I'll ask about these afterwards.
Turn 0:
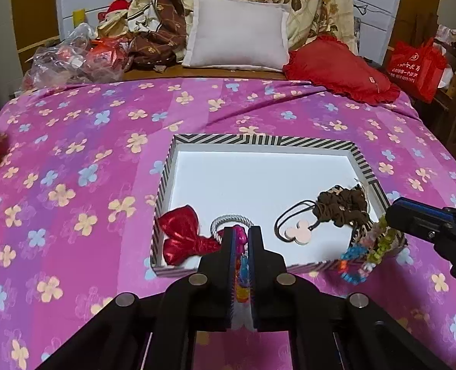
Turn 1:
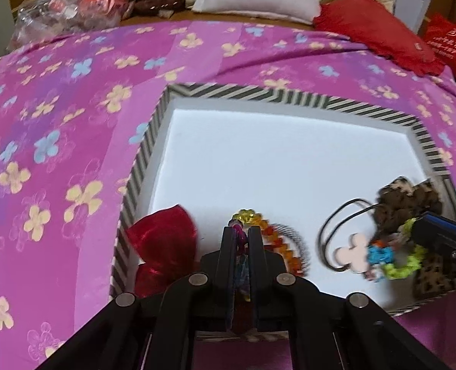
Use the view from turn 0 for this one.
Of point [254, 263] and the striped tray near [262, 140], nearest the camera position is point [254, 263].
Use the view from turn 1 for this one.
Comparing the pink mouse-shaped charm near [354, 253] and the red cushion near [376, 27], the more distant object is the red cushion.
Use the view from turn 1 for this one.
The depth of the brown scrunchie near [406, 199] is 17.3 cm.
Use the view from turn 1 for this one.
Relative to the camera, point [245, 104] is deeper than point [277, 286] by 17.0 cm.
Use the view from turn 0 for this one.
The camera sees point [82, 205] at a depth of 30.8 cm.
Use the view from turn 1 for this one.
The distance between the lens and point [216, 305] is 7.3 cm.
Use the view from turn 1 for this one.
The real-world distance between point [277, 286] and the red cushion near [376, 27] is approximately 69.1 cm.
